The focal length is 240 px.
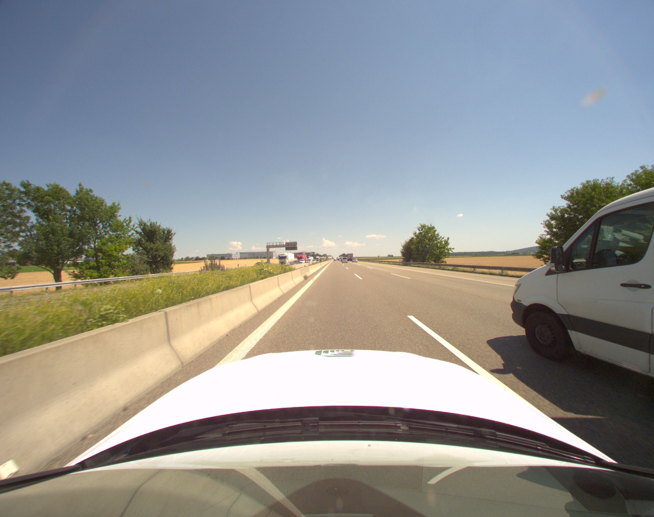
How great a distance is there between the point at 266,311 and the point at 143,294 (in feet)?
10.3

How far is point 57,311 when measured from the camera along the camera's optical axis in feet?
9.24

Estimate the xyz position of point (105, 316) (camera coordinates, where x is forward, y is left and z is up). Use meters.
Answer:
(3.32, 3.07, -0.79)

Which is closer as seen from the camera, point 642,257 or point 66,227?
point 642,257

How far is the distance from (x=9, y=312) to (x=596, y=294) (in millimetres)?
6571

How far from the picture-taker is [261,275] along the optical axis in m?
8.91

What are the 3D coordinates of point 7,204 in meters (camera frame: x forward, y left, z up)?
(19.60, 25.95, 4.18)

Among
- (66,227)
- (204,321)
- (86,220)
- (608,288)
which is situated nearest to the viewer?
(608,288)

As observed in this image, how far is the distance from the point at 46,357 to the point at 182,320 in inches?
71.6

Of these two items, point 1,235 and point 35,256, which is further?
point 35,256

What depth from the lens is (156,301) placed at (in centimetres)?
407

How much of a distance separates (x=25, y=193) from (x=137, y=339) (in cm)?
2982

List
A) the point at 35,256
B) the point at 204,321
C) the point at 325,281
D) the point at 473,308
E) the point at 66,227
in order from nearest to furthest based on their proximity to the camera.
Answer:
1. the point at 204,321
2. the point at 473,308
3. the point at 325,281
4. the point at 35,256
5. the point at 66,227

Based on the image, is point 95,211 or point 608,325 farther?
point 95,211

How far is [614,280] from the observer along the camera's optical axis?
9.22 feet

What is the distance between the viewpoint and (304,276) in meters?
18.4

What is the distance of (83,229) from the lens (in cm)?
2457

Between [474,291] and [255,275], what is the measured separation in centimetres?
943

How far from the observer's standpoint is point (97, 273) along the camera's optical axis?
25806 millimetres

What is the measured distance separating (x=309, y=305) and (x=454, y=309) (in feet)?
14.5

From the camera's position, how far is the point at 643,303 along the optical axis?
8.27 feet

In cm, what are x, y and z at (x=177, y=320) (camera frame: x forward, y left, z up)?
(373, 235, -95)

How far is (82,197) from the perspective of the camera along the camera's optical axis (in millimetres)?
22700
